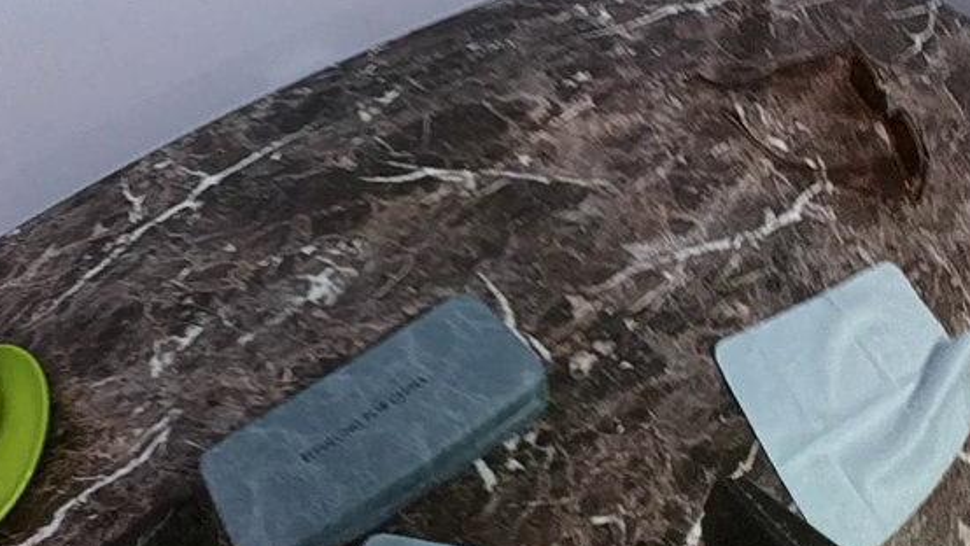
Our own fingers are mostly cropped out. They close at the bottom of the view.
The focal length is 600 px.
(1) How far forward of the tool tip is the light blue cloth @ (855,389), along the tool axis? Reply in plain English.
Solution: 12.8 centimetres in the pointing direction.
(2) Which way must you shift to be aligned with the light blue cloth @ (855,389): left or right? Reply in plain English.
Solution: Right, I think.
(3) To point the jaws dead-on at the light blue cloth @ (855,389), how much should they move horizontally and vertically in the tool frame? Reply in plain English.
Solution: It's 20.3 centimetres to the right and 9.7 centimetres down.
